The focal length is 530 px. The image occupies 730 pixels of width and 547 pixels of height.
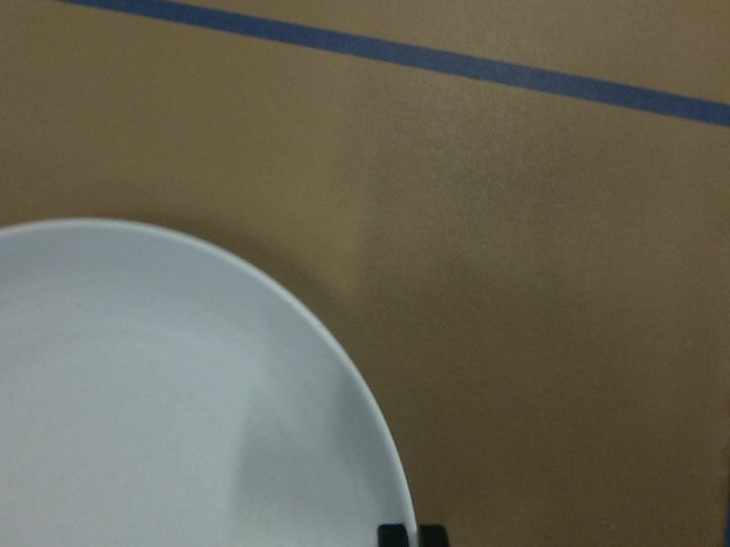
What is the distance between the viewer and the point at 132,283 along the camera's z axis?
0.597 ft

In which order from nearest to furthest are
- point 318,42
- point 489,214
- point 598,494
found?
point 598,494 < point 489,214 < point 318,42

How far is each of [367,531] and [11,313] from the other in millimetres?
144

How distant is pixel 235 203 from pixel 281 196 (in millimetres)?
18

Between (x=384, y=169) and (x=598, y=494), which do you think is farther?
(x=384, y=169)

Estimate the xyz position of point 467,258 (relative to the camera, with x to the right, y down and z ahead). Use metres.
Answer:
(0.038, -0.005, 0.197)

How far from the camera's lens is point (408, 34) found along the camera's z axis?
0.222 metres

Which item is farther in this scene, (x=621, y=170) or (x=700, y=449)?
(x=621, y=170)

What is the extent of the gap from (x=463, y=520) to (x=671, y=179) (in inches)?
5.81

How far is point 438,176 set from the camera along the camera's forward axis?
0.206m

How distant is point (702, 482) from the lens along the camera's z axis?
0.175 m

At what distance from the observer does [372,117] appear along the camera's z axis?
213 mm

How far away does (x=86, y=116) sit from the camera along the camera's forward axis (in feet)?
0.713

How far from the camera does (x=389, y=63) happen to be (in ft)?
0.719

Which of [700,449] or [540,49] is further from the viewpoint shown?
[540,49]

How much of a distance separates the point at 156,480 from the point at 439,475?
0.097 meters

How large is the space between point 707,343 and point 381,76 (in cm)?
15.9

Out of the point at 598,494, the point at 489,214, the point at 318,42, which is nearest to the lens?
the point at 598,494

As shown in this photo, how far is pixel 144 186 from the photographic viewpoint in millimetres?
207

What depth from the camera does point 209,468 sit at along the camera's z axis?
0.182 m

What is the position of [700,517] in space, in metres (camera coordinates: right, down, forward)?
(0.110, 0.081, 0.172)

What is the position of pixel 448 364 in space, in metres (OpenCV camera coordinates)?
(0.029, 0.033, 0.187)

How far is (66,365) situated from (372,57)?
0.168 metres
